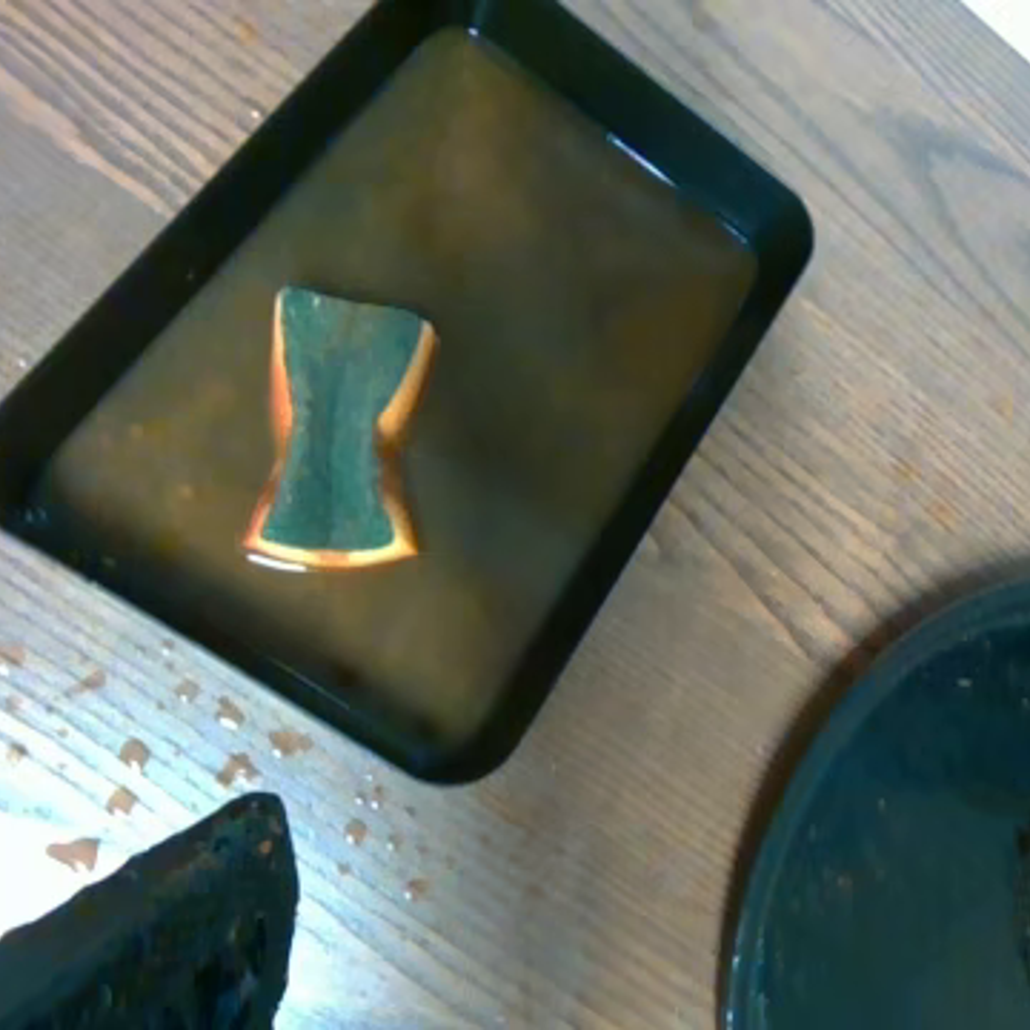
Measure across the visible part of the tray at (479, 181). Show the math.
Actual size ≈ 19.5 cm
Edges: (183, 209), (663, 498)
Size in pixels = sqrt((663 - 183)^2 + (498 - 209)^2) = 560 px
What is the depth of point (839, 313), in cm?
42.7
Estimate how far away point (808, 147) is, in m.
0.437
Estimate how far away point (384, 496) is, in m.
0.319
